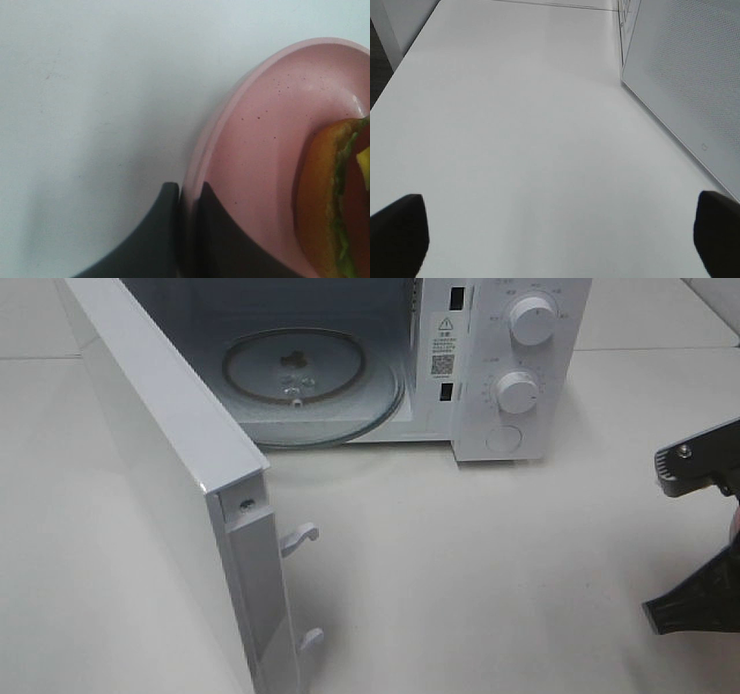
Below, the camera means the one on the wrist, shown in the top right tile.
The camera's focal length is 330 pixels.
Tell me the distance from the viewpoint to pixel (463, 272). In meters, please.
I'd estimate 0.337 m.
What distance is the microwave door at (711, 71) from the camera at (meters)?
Its depth is about 0.365 m.
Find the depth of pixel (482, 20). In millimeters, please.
The depth is 644 mm.
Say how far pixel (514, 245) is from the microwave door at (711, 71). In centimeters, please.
roughly 28.7 cm
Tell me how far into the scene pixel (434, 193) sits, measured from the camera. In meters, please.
Depth: 0.393 m.
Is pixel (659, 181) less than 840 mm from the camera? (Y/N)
Y
